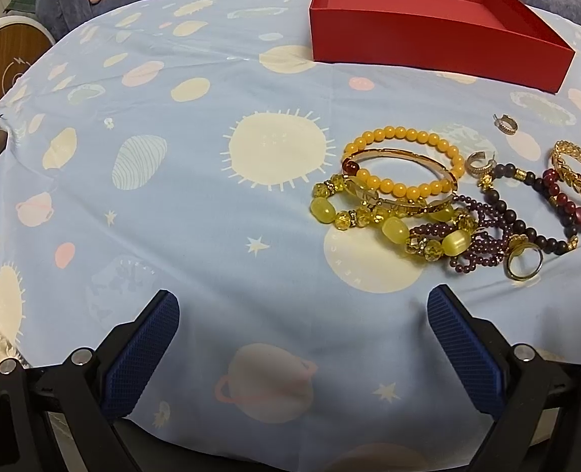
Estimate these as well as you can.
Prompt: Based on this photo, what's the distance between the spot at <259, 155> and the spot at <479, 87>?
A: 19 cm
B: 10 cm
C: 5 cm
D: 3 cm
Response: A: 19 cm

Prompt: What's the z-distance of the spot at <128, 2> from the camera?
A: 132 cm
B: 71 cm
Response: B: 71 cm

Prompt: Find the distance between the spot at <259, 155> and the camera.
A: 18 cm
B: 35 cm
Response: A: 18 cm

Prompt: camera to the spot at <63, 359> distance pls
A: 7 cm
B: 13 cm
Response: B: 13 cm

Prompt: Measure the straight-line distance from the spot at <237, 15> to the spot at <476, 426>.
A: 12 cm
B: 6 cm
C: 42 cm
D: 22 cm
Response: C: 42 cm

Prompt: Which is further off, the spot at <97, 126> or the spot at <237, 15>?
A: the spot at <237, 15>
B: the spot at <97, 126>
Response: A: the spot at <237, 15>

